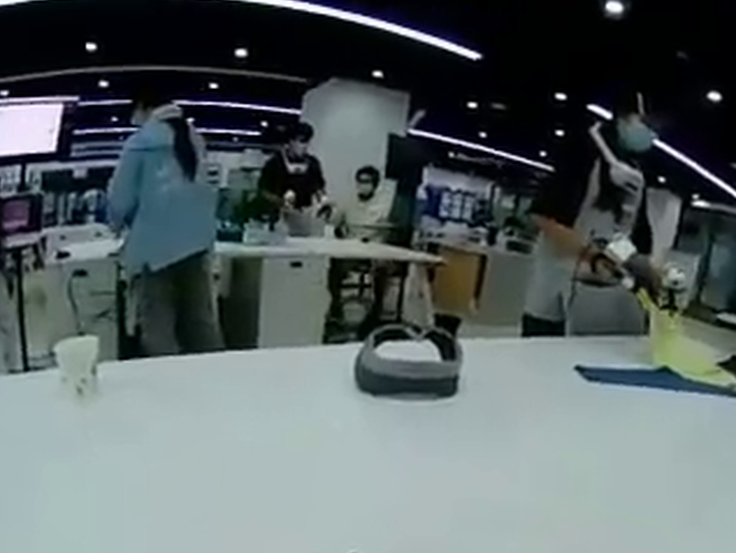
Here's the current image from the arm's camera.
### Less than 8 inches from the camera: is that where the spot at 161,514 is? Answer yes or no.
No

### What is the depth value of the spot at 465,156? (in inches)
Close to 231.6 inches.

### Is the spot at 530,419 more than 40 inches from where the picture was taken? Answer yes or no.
No

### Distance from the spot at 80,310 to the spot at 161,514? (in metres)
My estimate is 2.192 metres.

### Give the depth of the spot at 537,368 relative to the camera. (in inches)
37.3 inches from the camera.

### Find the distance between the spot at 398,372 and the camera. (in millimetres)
Estimated at 729 millimetres.

